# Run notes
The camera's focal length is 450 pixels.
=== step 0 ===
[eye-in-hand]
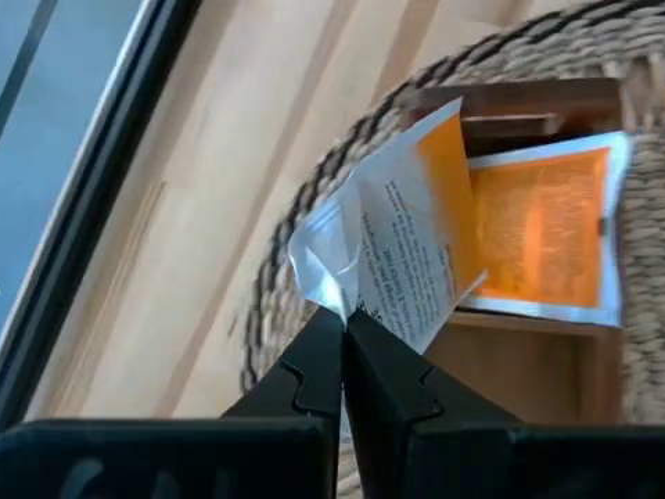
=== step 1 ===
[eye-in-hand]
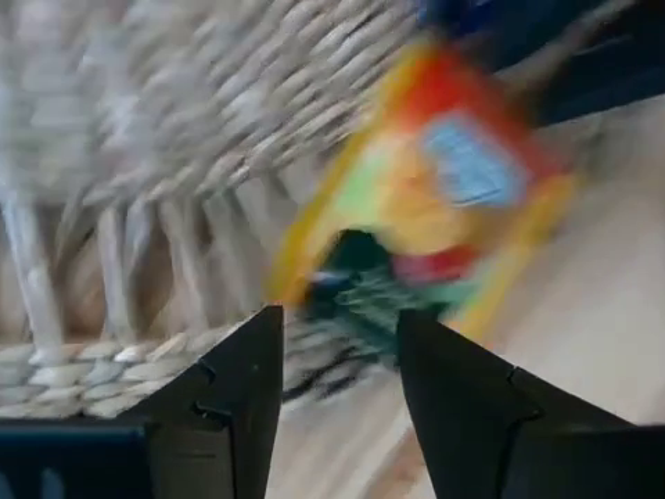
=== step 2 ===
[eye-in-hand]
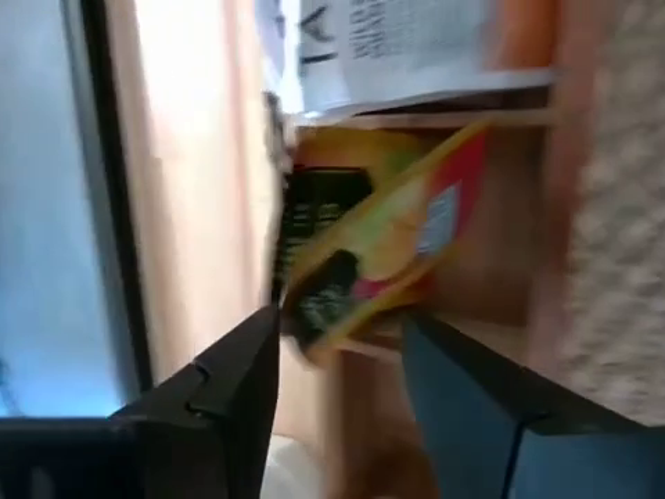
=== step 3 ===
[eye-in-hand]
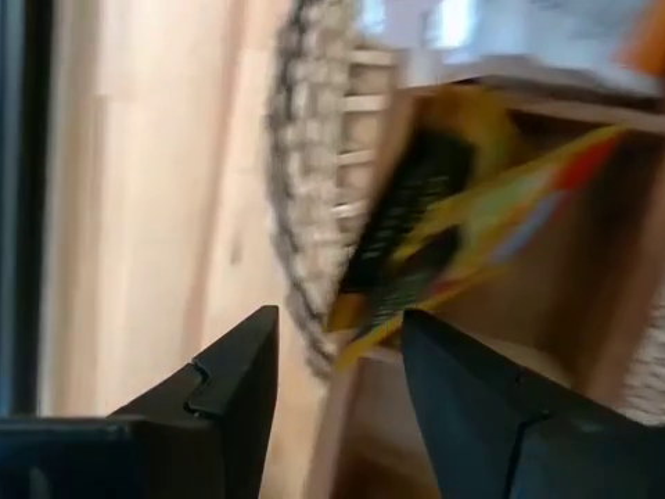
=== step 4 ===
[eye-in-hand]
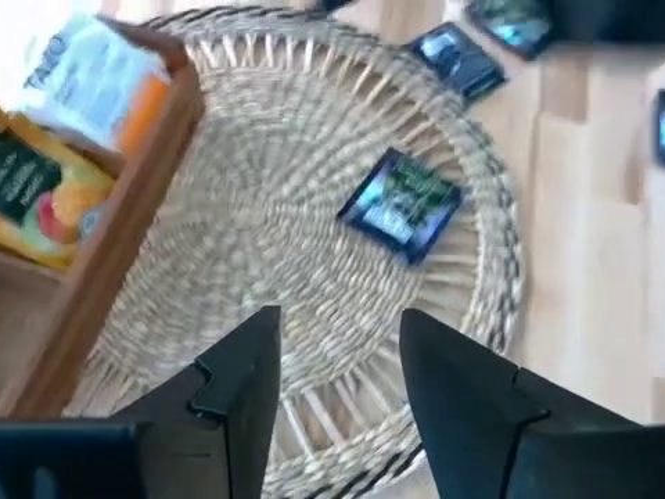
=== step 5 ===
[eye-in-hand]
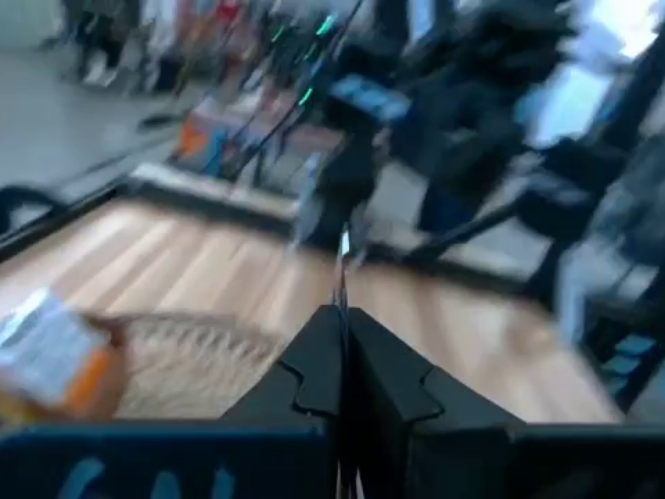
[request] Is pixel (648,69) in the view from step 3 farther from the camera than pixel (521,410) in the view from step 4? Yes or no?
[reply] Yes.
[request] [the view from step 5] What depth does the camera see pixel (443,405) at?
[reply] Approximately 6 cm.
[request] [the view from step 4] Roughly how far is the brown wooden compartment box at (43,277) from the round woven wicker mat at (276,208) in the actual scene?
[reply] Approximately 14 cm.
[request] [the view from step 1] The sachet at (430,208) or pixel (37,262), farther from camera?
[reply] The sachet at (430,208).
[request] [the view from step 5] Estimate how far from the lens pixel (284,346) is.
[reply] Approximately 47 cm.
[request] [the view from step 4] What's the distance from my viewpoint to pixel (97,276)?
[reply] Approximately 24 cm.
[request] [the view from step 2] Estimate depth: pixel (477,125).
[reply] Approximately 12 cm.
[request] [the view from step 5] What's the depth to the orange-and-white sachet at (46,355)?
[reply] Approximately 28 cm.
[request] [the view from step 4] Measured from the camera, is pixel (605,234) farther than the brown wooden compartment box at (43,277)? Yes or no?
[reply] Yes.
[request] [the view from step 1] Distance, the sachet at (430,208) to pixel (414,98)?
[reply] Approximately 3 cm.
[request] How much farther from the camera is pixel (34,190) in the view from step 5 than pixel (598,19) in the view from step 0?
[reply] 38 cm.
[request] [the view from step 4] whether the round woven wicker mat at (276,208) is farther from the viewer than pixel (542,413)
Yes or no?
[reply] Yes.
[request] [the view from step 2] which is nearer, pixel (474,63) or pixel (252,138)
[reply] Pixel (474,63).
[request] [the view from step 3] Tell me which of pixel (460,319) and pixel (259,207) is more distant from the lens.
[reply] Pixel (259,207).
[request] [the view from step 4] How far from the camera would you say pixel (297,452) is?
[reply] Approximately 24 cm.
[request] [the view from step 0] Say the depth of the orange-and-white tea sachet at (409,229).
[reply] Approximately 11 cm.
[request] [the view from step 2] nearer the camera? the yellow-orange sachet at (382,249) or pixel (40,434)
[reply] Pixel (40,434).
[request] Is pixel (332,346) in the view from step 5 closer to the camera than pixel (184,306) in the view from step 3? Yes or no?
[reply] Yes.
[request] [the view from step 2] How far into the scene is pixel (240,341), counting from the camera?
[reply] Approximately 8 cm.
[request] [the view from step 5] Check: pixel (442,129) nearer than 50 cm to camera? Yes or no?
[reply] Yes.
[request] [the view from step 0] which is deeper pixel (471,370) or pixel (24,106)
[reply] Pixel (24,106).
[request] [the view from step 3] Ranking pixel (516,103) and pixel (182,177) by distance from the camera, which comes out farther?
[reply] Pixel (182,177).
